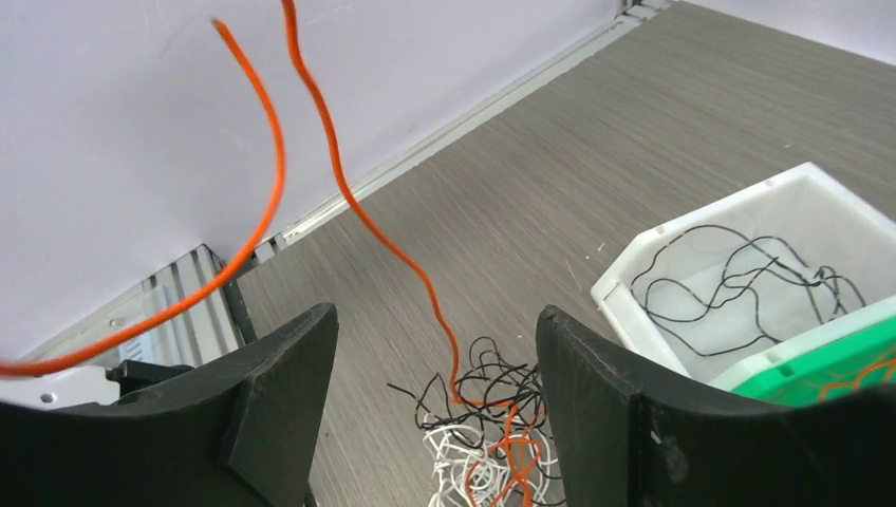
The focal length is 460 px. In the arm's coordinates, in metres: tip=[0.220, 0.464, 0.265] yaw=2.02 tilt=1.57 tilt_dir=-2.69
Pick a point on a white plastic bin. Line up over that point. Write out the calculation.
White plastic bin: pixel (798, 208)
Going straight down, the gripper lands at: (523, 490)
Error right in the picture ≈ 0.240 m
Error up in the picture ≈ 0.170 m
Picture right, in the arm's axes = (cos(yaw), sin(yaw)) = (cos(2.02), sin(2.02)) = (-0.434, 0.901)
Picture up, in the arm's axes = (-sin(yaw), cos(yaw)) = (-0.901, -0.434)
Move = error right × picture right + error up × picture up = 0.240 × (-0.434, 0.901) + 0.170 × (-0.901, -0.434) = (-0.257, 0.142) m
Target = tip + move = (0.220, 0.464) + (-0.257, 0.142) = (-0.037, 0.606) m
Length of the move = √((-0.257)² + 0.142²) = 0.294 m
Lined up to begin with (within 0.02 m)? 0.294 ≥ 0.02, so no
